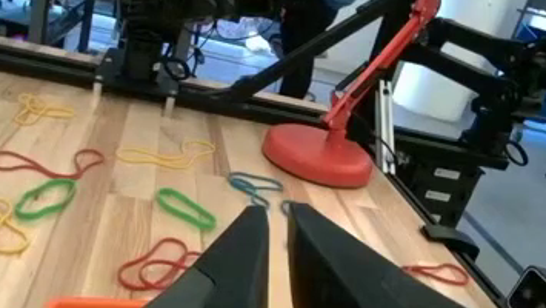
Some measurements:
Does the point at <319, 242> appear deeper in the image than the point at <529, 16>? Write 1 for yes and 0 for no.
0

Compared with the point at <356, 202>, is the point at <13, 262> farther from the camera? Write 1 for yes and 0 for no.
0

Estimate depth: the point at <162, 285>. (Unit: millimeters)
368

What's the z-distance of the point at <202, 160> from the camera, in millimeters?
590

is the camera less than 900 mm away from the point at <171, 0>
Write 1 for yes and 0 for no.
1

